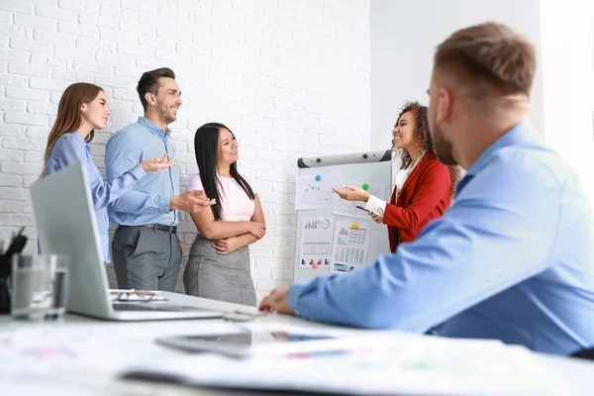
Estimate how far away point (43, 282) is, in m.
1.203
